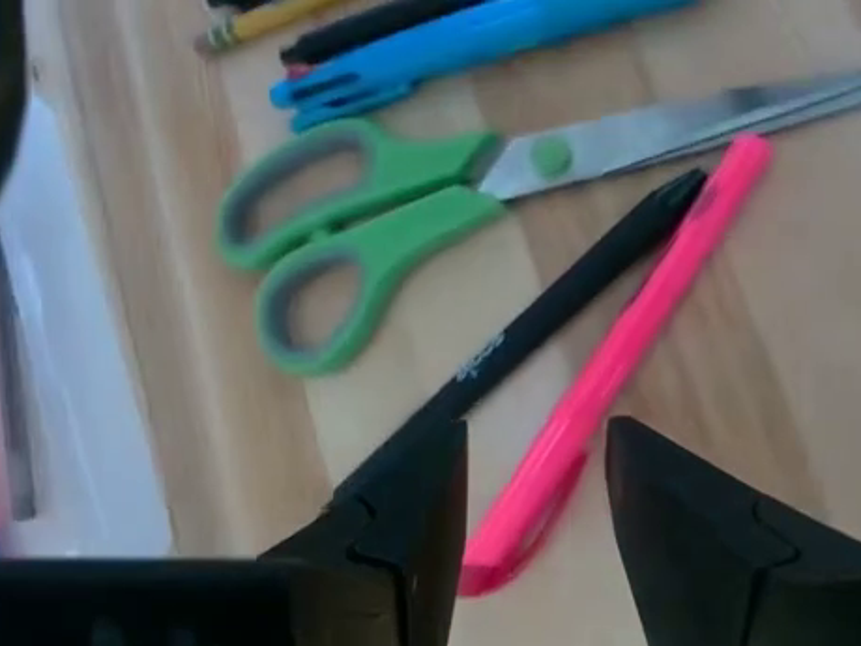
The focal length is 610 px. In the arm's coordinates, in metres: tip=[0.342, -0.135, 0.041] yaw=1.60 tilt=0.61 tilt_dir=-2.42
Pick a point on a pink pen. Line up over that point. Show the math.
Pink pen: at (620, 356)
Where the gripper would land: (599, 438)
Gap right in the image ≈ 0.007 m
Gap up in the image ≈ 0.020 m
Image right, in the arm's axes = (cos(yaw), sin(yaw)) = (cos(1.60), sin(1.60)) = (-0.029, 1.000)
Image up, in the arm's axes = (-sin(yaw), cos(yaw)) = (-1.000, -0.029)
Move = gap right × image right + gap up × image up = 0.007 × (-0.029, 1.000) + 0.020 × (-1.000, -0.029) = (-0.020, 0.006) m
Target = tip + move = (0.342, -0.135) + (-0.020, 0.006) = (0.322, -0.129) m
Distance to move = √((-0.020)² + 0.006²) = 0.021 m
Lined up already (within 0.02 m)? 0.021 ≥ 0.02, so no
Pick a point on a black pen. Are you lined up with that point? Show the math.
Black pen: at (526, 328)
Where the gripper would land: (599, 438)
Gap right in the image ≈ -0.018 m
Gap up in the image ≈ 0.029 m
Image right, in the arm's axes = (cos(yaw), sin(yaw)) = (cos(1.60), sin(1.60)) = (-0.029, 1.000)
Image up, in the arm's axes = (-sin(yaw), cos(yaw)) = (-1.000, -0.029)
Move = gap right × image right + gap up × image up = -0.018 × (-0.029, 1.000) + 0.029 × (-1.000, -0.029) = (-0.028, -0.019) m
Target = tip + move = (0.342, -0.135) + (-0.028, -0.019) = (0.314, -0.154) m
Distance to move = √((-0.028)² + (-0.019)²) = 0.034 m
Lined up (within 0.02 m)? 0.034 ≥ 0.02, so no
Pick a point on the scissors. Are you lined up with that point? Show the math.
Scissors: at (442, 197)
Where the gripper would land: (599, 438)
Gap right in the image ≈ -0.042 m
Gap up in the image ≈ 0.066 m
Image right, in the arm's axes = (cos(yaw), sin(yaw)) = (cos(1.60), sin(1.60)) = (-0.029, 1.000)
Image up, in the arm's axes = (-sin(yaw), cos(yaw)) = (-1.000, -0.029)
Move = gap right × image right + gap up × image up = -0.042 × (-0.029, 1.000) + 0.066 × (-1.000, -0.029) = (-0.065, -0.044) m
Target = tip + move = (0.342, -0.135) + (-0.065, -0.044) = (0.277, -0.179) m
Distance to move = √((-0.065)² + (-0.044)²) = 0.078 m
Lined up (within 0.02 m)? 0.078 ≥ 0.02, so no
